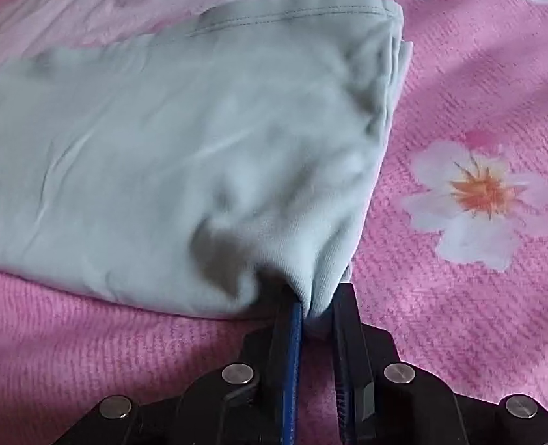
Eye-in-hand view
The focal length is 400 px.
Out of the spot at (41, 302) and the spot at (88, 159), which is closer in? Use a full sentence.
Comparing the spot at (41, 302) and the spot at (88, 159), the smaller distance from the camera belongs to the spot at (41, 302).

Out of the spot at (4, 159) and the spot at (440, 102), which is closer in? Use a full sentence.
Comparing the spot at (4, 159) and the spot at (440, 102), the smaller distance from the camera belongs to the spot at (440, 102).

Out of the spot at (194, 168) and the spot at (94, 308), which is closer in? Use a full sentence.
Comparing the spot at (194, 168) and the spot at (94, 308), the smaller distance from the camera belongs to the spot at (94, 308).

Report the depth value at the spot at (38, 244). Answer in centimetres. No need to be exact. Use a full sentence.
Looking through the camera, the spot at (38, 244) is about 16 centimetres away.

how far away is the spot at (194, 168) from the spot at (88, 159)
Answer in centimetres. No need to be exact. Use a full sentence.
The distance from the spot at (88, 159) to the spot at (194, 168) is 6 centimetres.

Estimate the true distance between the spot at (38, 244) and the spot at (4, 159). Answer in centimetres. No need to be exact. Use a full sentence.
The vector from the spot at (38, 244) to the spot at (4, 159) has a length of 8 centimetres.

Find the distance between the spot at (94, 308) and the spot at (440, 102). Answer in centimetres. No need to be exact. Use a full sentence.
The segment joining the spot at (94, 308) and the spot at (440, 102) has a length of 17 centimetres.

